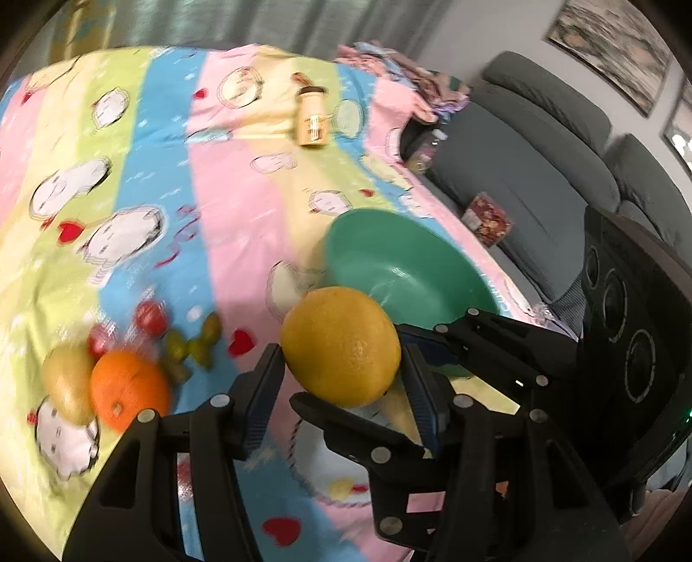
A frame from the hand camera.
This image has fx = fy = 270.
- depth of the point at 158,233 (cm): 22.3
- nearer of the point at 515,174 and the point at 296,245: point at 296,245
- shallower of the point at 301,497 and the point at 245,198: point at 301,497
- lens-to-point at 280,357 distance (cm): 10.9
